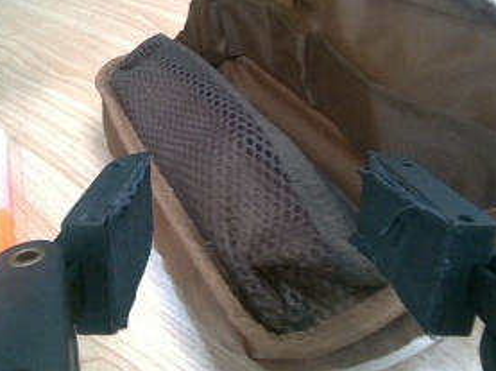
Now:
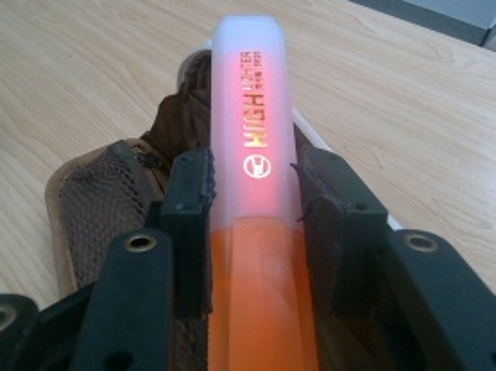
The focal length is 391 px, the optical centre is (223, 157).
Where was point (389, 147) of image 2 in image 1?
hidden
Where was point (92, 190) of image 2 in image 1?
[138, 70]
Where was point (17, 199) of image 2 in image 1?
[62, 117]
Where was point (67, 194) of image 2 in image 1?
[116, 80]
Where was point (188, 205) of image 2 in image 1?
on the gripper
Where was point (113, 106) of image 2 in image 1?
hidden
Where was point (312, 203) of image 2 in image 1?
on the gripper
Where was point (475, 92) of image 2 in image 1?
out of view
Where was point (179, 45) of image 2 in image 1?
out of view
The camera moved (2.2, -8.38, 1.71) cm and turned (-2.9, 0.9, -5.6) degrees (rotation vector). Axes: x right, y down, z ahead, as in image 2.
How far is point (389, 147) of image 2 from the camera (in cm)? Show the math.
In image 1: hidden, so can't triangulate
Estimated depth ≈ 28.9 cm
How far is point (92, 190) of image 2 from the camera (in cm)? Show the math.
In image 1: (138, 70)
Lens distortion: small
Corrected for the turn = (138, 70) rotated by (2.9, -0.9, 5.6) degrees = (140, 40)
Shift in y = 40 - 190 = -150 px
Pixels from centre = 40 - 157 = -117 px
Depth = (focal length × move down - pixels from centre × move ahead) / shift = (391 × (-8.38) - (-117) × 1.71) / (-150) = (-3276.58 - (-200.07)) / (-150) = -3076.51 / (-150) = 20.5 cm
